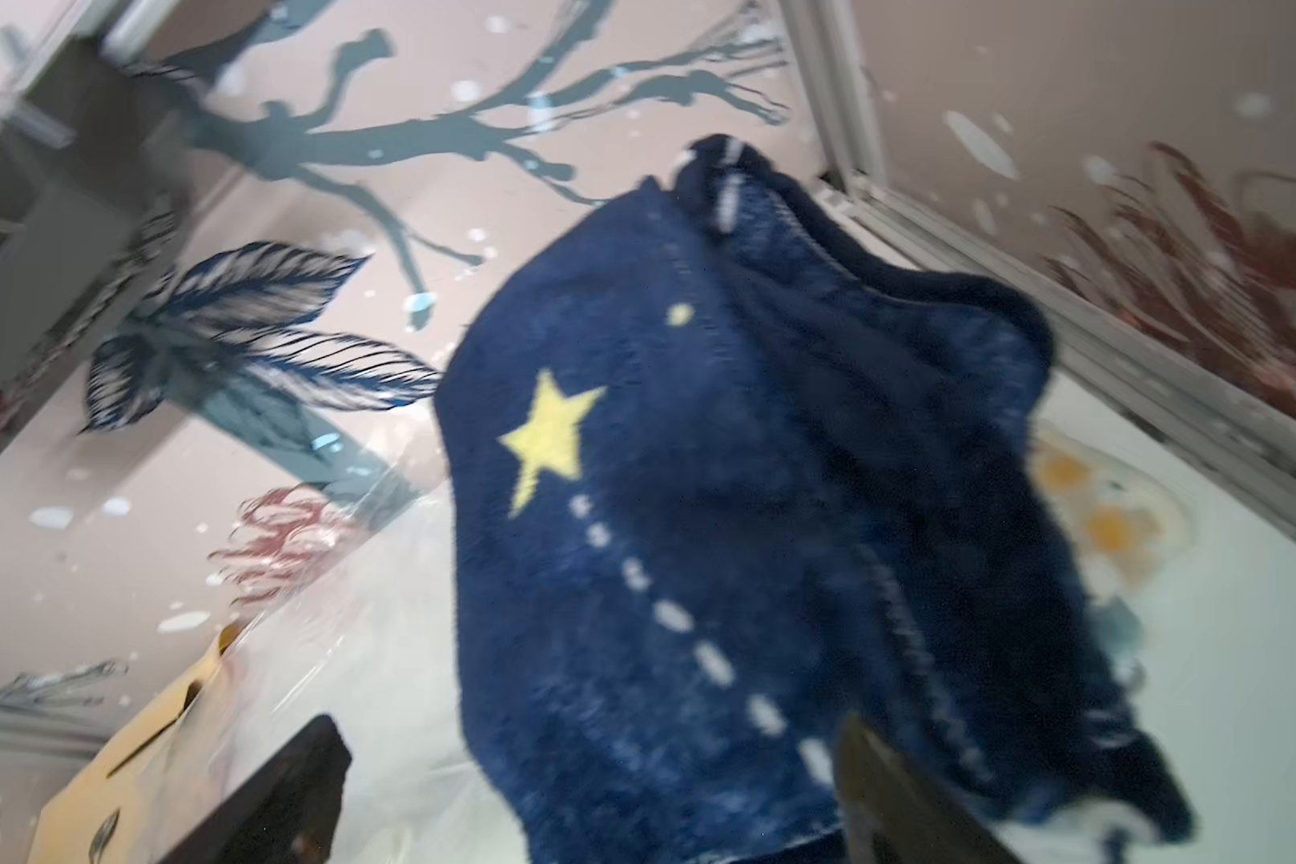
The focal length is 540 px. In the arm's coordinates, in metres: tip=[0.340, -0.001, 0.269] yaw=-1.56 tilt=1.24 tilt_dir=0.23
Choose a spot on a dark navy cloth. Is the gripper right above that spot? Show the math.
Dark navy cloth: pixel (798, 552)
Spot straight below the gripper: (768, 823)
Gap right in the image ≈ 0.034 m
Gap up in the image ≈ 0.062 m
Image right, in the arm's axes = (cos(yaw), sin(yaw)) = (cos(-1.56), sin(-1.56)) = (0.011, -1.000)
Image up, in the arm's axes = (-sin(yaw), cos(yaw)) = (1.000, 0.011)
Move = gap right × image right + gap up × image up = 0.034 × (0.011, -1.000) + 0.062 × (1.000, 0.011) = (0.062, -0.033) m
New position = tip + move = (0.340, -0.001) + (0.062, -0.033) = (0.402, -0.034) m
Length of the move = √(0.062² + (-0.033)²) = 0.070 m
Lined up (within 0.02 m)? 0.070 ≥ 0.02, so no
